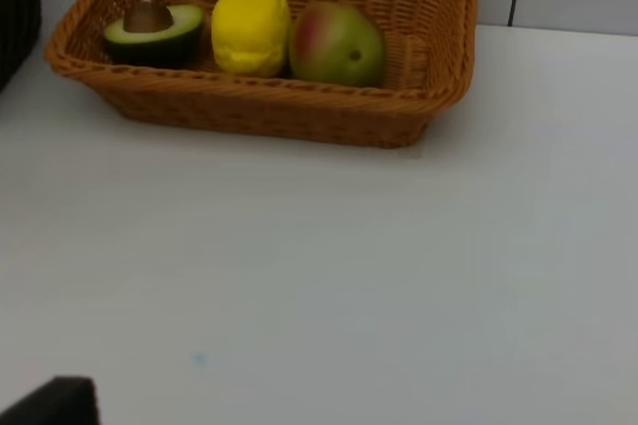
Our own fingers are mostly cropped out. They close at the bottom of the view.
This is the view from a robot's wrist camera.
What 3D move, in the hand's own frame, puts the fingertips on the lemon at (251, 19)? Left by 3.4 inches; up by 0.3 inches; forward by 16.9 inches.
